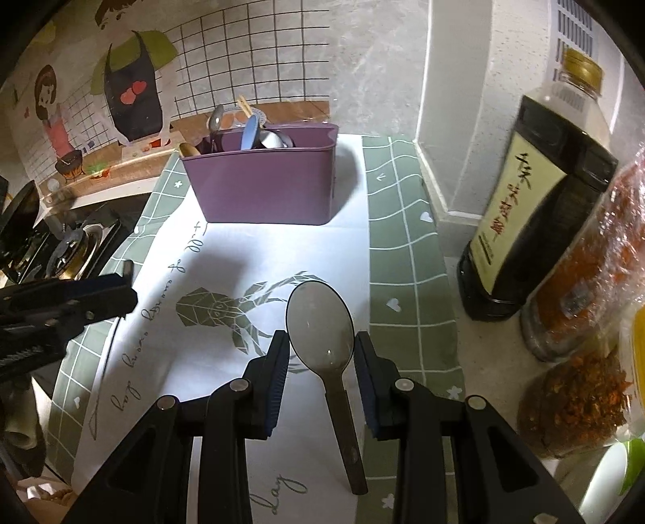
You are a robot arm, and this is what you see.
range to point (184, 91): 0.300 m
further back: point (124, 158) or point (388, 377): point (124, 158)
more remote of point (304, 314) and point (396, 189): point (396, 189)
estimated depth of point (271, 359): 0.094 m
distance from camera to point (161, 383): 0.185 m
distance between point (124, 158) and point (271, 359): 0.629 m
